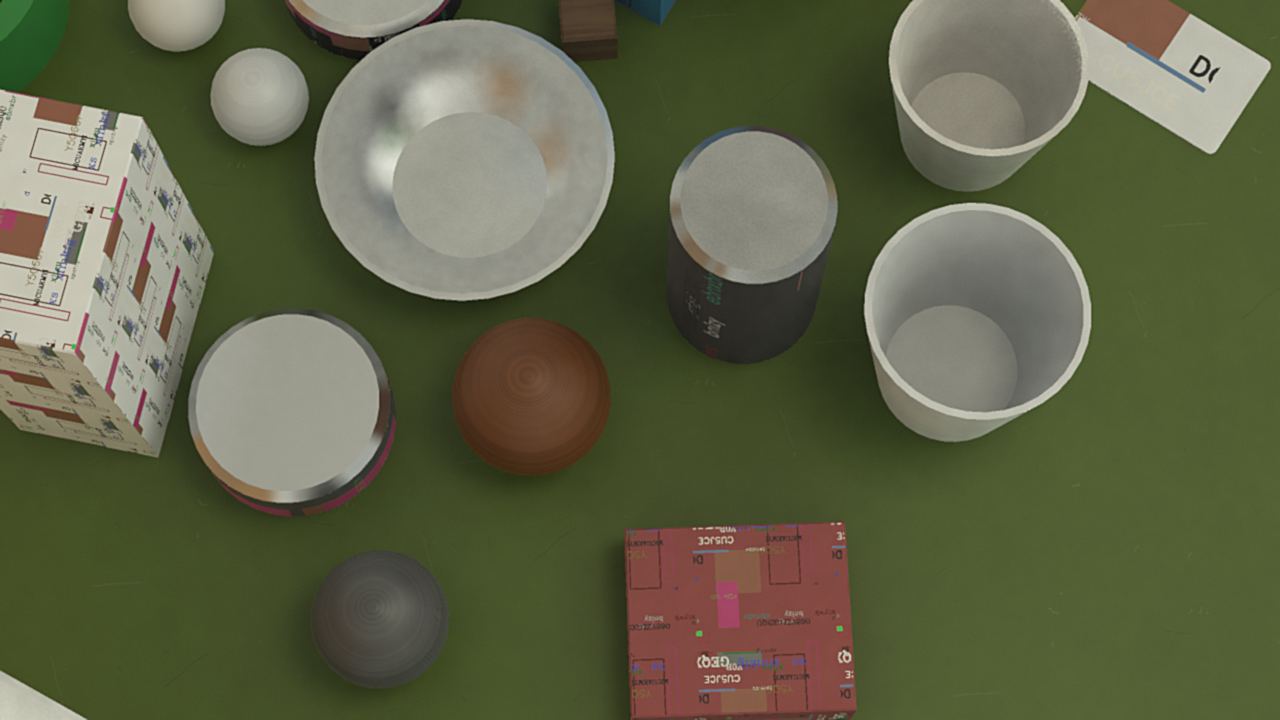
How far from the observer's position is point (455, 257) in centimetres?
105.8

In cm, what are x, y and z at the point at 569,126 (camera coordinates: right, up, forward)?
(-3.1, 10.3, 106.2)

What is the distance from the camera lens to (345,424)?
1.006 m

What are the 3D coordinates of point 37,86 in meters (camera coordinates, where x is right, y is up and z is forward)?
(-0.272, 0.124, 1.085)

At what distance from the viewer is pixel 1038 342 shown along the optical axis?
3.337 ft

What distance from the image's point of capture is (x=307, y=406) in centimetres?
100.8

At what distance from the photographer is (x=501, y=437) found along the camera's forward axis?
98.4 cm

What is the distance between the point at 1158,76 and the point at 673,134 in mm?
221

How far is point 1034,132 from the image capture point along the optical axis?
1058 mm

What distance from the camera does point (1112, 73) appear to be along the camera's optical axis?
108.7 centimetres

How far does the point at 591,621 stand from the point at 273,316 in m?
0.187

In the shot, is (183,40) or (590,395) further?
(183,40)

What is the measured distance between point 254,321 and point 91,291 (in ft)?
0.441

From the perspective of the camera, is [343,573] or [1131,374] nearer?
[343,573]

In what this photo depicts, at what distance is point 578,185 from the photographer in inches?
41.55

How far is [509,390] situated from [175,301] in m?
0.151

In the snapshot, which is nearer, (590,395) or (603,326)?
(590,395)
